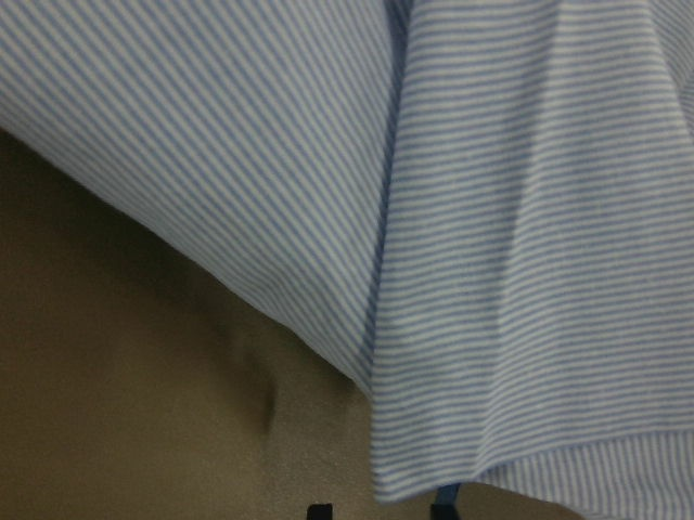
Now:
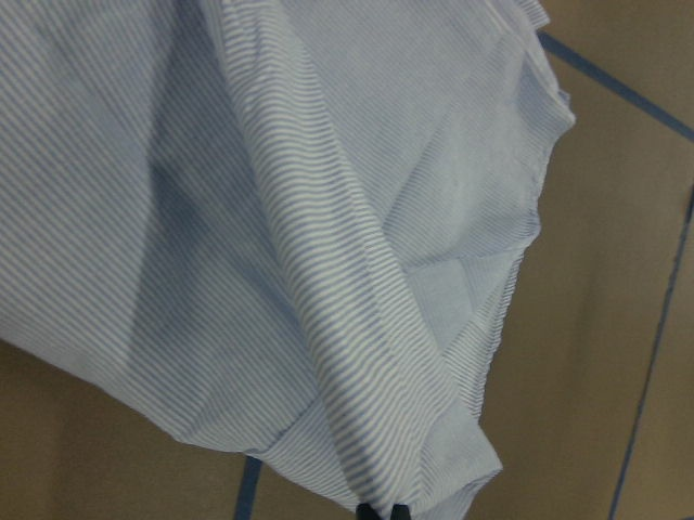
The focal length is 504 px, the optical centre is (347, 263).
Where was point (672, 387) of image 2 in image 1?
out of view
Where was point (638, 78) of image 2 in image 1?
out of view
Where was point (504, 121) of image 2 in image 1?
out of view
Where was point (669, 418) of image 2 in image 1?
out of view
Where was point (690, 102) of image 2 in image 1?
out of view
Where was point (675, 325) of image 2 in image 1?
out of view
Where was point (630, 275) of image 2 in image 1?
out of view
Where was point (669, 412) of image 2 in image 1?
out of view
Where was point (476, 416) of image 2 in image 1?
out of view
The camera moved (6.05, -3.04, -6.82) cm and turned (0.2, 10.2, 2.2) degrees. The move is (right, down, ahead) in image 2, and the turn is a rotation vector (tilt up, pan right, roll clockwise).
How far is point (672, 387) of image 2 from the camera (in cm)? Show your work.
Same point in image 1: out of view, so can't triangulate
Depth: about 51.2 cm
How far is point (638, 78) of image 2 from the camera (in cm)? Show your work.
Same point in image 1: out of view, so can't triangulate
Depth: about 41.0 cm
